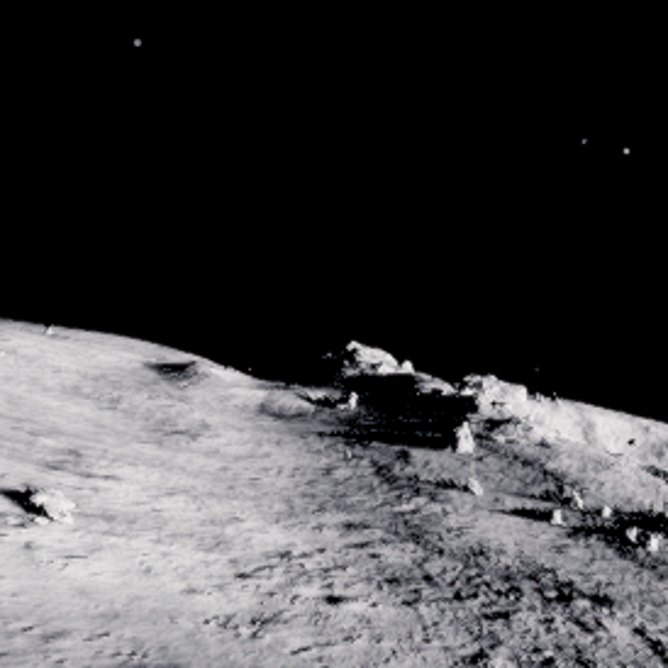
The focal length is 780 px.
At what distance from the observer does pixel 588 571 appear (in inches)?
1558

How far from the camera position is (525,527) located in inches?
2089

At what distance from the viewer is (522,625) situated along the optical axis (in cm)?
2556

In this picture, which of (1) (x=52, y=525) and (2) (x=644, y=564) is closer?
(1) (x=52, y=525)

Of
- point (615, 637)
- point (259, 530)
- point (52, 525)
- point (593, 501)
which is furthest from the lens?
point (593, 501)

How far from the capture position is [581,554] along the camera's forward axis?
45.7 meters

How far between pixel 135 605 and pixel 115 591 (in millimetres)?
1117

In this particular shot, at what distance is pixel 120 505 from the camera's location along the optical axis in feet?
102

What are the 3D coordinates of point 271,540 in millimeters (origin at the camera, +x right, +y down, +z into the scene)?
(-2530, 8988, 32940)

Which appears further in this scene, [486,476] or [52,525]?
[486,476]

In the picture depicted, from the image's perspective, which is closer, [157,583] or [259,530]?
[157,583]

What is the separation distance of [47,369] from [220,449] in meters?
24.8

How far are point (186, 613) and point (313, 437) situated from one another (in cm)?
6018

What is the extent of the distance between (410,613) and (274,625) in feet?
20.2

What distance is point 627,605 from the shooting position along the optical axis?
32.0m

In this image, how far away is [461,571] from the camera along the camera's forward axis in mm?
33742

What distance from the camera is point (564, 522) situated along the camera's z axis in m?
56.4

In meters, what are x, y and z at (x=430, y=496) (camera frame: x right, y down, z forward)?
(7.65, 12.99, 59.50)

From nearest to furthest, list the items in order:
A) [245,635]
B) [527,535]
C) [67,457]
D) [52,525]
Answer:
[245,635], [52,525], [67,457], [527,535]

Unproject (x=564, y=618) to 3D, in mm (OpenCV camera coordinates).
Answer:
(8559, 10657, 27704)

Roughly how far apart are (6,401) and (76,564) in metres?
35.3

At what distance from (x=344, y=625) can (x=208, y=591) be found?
4052 millimetres

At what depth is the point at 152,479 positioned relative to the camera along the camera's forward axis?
42.1 meters
